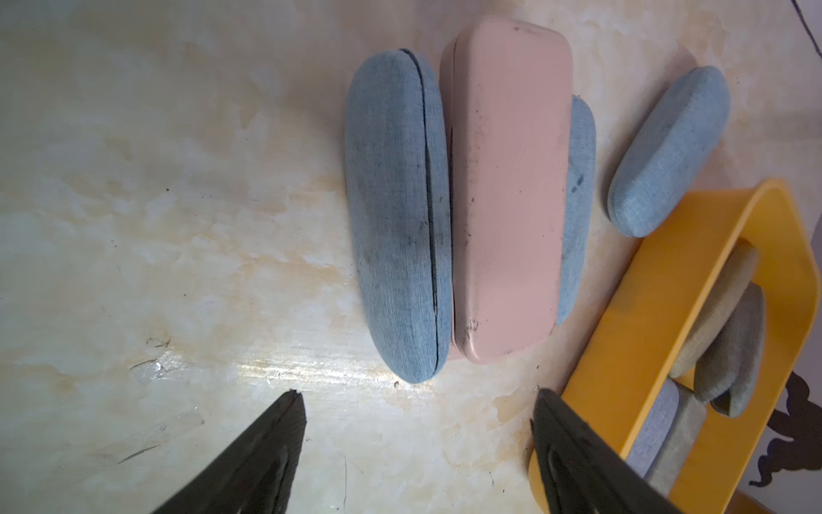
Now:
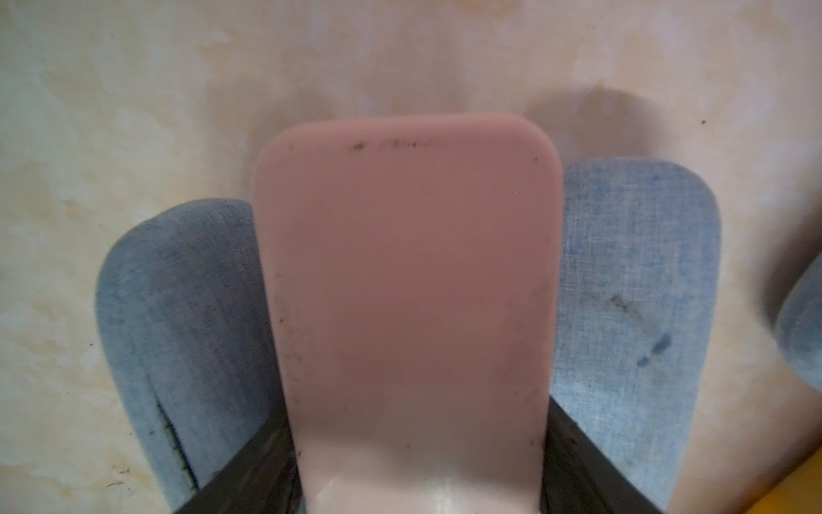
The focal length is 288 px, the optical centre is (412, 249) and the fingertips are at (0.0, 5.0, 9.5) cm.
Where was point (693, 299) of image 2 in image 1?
[590, 158]
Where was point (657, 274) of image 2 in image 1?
[578, 143]
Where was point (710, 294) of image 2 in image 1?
[594, 158]
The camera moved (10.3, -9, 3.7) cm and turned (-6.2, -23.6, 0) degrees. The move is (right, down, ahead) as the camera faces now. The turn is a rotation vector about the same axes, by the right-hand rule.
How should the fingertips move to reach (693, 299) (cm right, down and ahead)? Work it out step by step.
Same point in image 1: (590, 158)
Lens distortion: small
Corrected for the turn = (590, 158) rotated by (6.2, 23.6, 0) degrees = (850, 64)
Shift in y = 64 - 299 = -235 px
Pixels from centre = 64 - 249 = -185 px
Depth = (focal length · move down - pixels from centre · move ahead) / shift = (288 · (-9) - (-185) · 3.7) / (-235) = (-2592 - (-684.5)) / (-235) = -1907.5 / (-235) = 8.1 cm
Right of the camera = (x - centre x) · depth / focal length = (693 - 412) · 8.1 / 288 = 7.9 cm
Down from the camera = (y - centre y) · depth / focal length = (299 - 249) · 8.1 / 288 = 1.4 cm
From the fingertips = (right, down, depth) - fingertips = (7.9, 1.4, 8.1) - (0.0, 5.0, 9.5) = (7.9, -3.6, -1.4) cm
Would the fingertips close on that exact spot? no
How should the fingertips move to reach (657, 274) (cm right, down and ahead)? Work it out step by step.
Same point in image 1: (578, 143)
Lens distortion: small
Corrected for the turn = (578, 143) rotated by (6.2, 23.6, 0) degrees = (825, 43)
Shift in y = 43 - 274 = -231 px
Pixels from centre = 43 - 249 = -206 px
Depth = (focal length · move down - pixels from centre · move ahead) / shift = (288 · (-9) - (-206) · 3.7) / (-231) = (-2592 - (-762.2)) / (-231) = -1829.8 / (-231) = 7.9 cm
Right of the camera = (x - centre x) · depth / focal length = (657 - 412) · 7.9 / 288 = 6.7 cm
Down from the camera = (y - centre y) · depth / focal length = (274 - 249) · 7.9 / 288 = 0.7 cm
From the fingertips = (right, down, depth) - fingertips = (6.7, 0.7, 7.9) - (0.0, 5.0, 9.5) = (6.7, -4.3, -1.6) cm
Would the fingertips close on that exact spot? no
